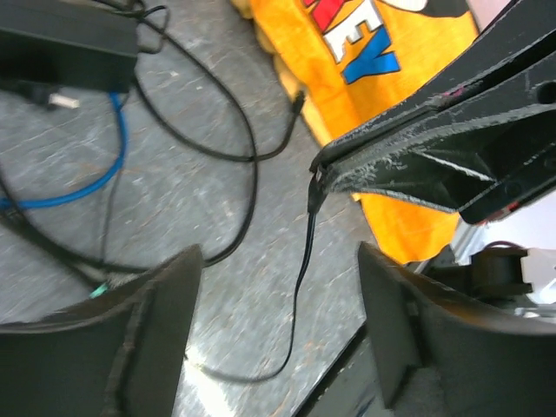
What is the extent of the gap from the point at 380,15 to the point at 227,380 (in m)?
0.429

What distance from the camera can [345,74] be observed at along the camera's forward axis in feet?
1.444

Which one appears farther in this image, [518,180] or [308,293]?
[308,293]

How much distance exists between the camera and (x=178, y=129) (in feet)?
1.138

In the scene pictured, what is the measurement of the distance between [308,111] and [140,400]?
420 mm

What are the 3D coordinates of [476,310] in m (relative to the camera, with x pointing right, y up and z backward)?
(0.045, -0.023, -0.078)

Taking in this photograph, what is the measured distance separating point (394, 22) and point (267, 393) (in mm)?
434

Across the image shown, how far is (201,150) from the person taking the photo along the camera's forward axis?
1.165 feet

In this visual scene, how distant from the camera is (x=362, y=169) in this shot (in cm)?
12.6

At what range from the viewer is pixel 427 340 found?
7.7 centimetres

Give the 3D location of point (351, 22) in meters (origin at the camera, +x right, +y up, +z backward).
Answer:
(0.080, 0.219, -0.394)

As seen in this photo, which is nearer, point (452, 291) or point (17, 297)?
point (452, 291)

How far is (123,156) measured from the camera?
30.4 centimetres

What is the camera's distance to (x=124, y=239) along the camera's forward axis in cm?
29.1

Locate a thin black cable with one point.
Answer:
[307,256]

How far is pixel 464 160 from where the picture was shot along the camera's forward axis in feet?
0.473

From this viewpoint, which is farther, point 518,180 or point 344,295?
point 344,295

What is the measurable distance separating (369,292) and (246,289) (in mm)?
240
